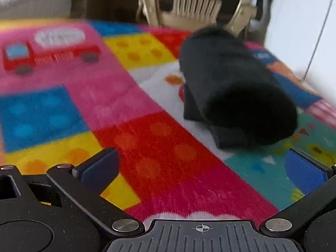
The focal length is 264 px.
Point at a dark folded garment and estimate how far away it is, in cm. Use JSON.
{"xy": [235, 90], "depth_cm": 24.9}
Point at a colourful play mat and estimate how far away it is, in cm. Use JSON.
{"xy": [62, 101], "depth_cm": 27.4}
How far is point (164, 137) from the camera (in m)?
0.269
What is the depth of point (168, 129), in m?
0.281
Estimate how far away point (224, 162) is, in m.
0.256
